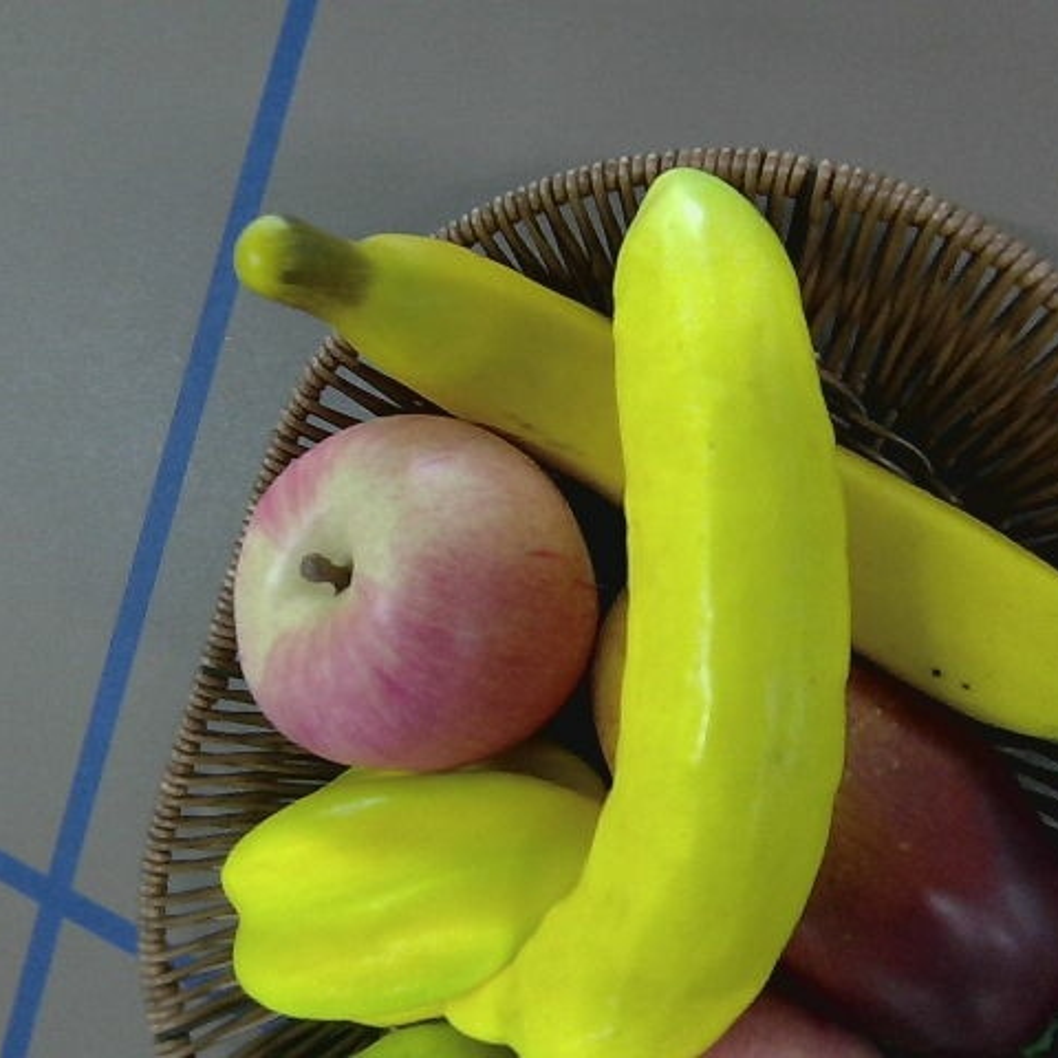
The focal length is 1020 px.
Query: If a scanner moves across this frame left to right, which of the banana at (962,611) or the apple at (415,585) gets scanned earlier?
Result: the apple
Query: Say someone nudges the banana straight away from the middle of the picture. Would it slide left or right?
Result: right
